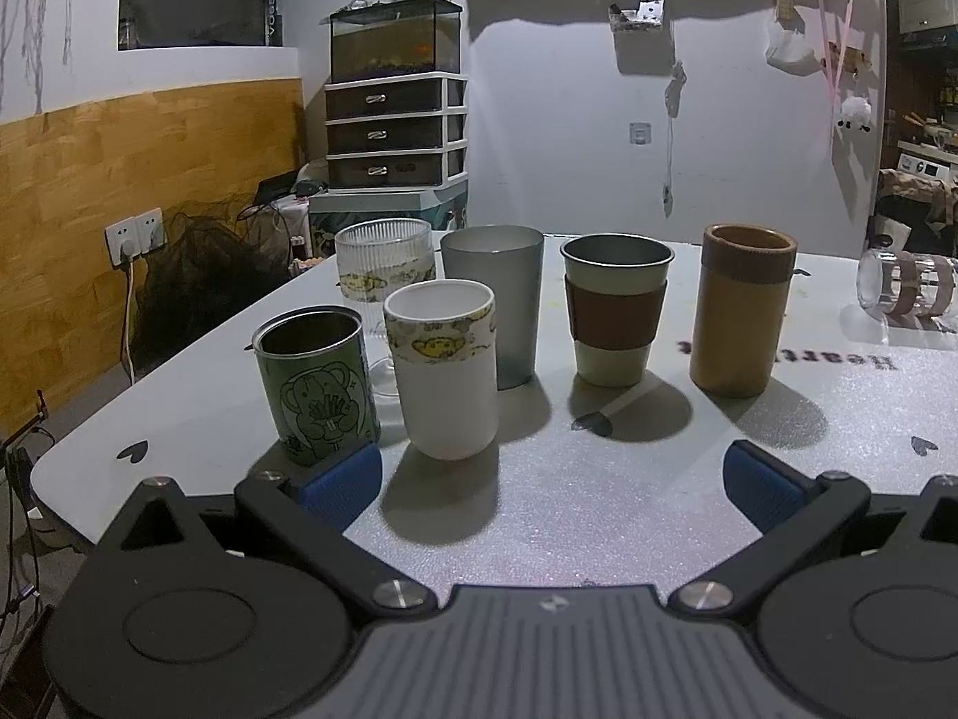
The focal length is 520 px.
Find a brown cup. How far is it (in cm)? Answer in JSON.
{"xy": [744, 263], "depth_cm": 34.0}
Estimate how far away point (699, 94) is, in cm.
120.7
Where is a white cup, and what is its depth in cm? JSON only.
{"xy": [440, 325], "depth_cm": 26.7}
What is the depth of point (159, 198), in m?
0.905
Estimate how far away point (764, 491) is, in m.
0.114
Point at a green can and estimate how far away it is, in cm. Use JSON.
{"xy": [324, 379], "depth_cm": 28.4}
